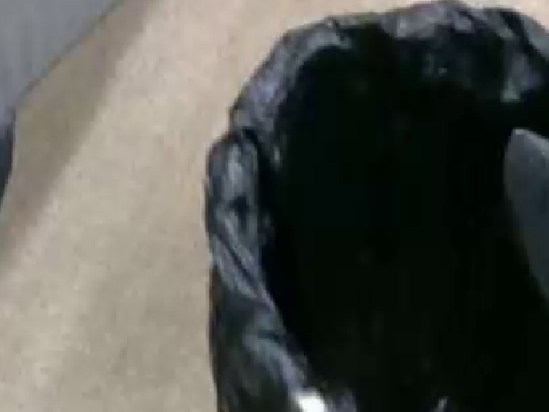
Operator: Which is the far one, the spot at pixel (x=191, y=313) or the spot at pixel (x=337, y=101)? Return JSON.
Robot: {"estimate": "spot at pixel (x=191, y=313)"}
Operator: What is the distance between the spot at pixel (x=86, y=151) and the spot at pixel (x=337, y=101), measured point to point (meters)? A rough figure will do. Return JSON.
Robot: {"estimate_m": 0.39}
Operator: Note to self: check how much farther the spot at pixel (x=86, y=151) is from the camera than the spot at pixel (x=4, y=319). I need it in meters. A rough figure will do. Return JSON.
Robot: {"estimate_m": 0.12}
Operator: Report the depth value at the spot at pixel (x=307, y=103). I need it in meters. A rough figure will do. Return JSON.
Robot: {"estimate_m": 0.39}
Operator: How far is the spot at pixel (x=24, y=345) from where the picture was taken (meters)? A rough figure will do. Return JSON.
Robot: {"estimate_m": 0.57}
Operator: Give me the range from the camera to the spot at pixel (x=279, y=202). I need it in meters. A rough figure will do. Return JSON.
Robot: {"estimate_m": 0.36}
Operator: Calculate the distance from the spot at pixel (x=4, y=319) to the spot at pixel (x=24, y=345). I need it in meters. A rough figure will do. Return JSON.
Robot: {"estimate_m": 0.03}
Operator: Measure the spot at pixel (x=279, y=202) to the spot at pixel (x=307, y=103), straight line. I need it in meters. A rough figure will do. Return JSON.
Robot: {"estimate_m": 0.05}
